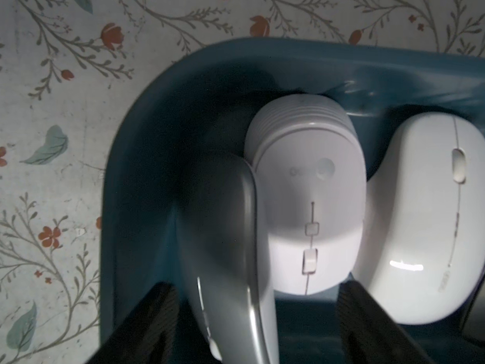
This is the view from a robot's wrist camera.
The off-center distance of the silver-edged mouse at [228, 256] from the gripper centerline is 1.0 cm to the left.
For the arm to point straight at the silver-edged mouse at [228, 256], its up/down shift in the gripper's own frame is 0.5 cm up.
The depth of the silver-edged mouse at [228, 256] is 10.3 cm.
